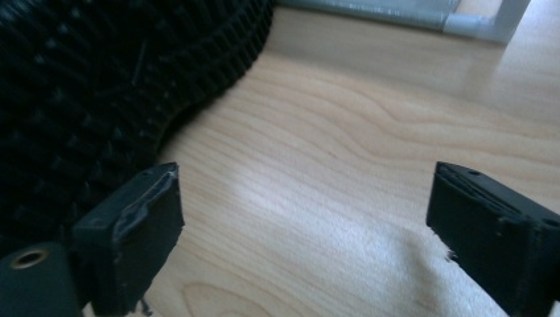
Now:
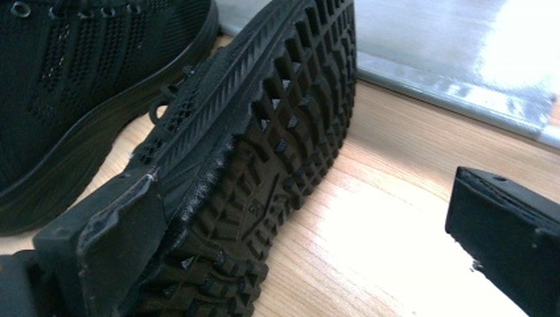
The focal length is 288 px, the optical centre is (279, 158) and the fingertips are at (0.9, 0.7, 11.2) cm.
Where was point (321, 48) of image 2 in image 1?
out of view
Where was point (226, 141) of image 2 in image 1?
out of view
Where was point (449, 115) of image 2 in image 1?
[363, 22]
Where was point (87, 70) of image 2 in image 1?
out of view
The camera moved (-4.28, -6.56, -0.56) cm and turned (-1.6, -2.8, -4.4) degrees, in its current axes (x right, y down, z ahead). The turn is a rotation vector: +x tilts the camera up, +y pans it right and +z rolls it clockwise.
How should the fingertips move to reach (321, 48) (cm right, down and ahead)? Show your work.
Same point in image 1: out of view, so can't triangulate
Estimated depth ≈ 13.9 cm
Right of the camera = (x - centre x) · depth / focal length = (321 - 279) · 13.9 / 288 = 2.0 cm
Down from the camera = (y - centre y) · depth / focal length = (48 - 158) · 13.9 / 288 = -5.3 cm
From the fingertips = (right, down, depth) - fingertips = (2.0, -5.3, 13.9) - (0.9, 0.7, 11.2) = (1.1, -6.0, 2.7) cm
Between the fingers? no
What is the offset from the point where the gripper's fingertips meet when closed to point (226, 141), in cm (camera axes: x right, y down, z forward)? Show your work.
Same point in image 1: out of view, so can't triangulate
Estimated depth ≈ 10.5 cm
Right of the camera = (x - centre x) · depth / focal length = (226 - 279) · 10.5 / 288 = -1.9 cm
Down from the camera = (y - centre y) · depth / focal length = (141 - 158) · 10.5 / 288 = -0.6 cm
From the fingertips = (right, down, depth) - fingertips = (-1.9, -0.6, 10.5) - (0.9, 0.7, 11.2) = (-2.8, -1.3, -0.7) cm
Between the fingers? maybe
